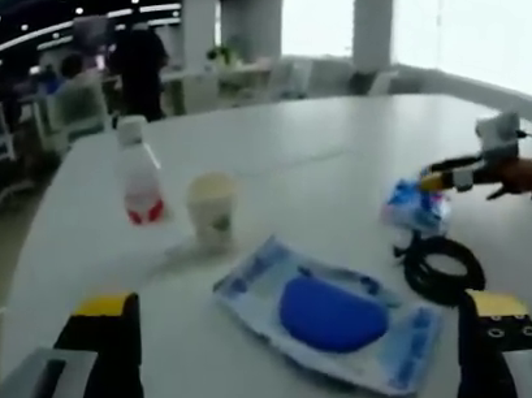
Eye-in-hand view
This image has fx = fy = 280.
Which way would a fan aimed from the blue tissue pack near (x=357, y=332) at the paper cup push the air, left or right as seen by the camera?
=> left
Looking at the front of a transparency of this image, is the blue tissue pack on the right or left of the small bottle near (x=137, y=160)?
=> right
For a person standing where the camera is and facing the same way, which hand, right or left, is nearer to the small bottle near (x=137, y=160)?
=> left
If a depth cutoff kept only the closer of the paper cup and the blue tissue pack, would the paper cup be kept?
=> no
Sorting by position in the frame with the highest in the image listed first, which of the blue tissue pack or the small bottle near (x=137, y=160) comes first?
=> the small bottle
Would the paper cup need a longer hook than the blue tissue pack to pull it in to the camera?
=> yes
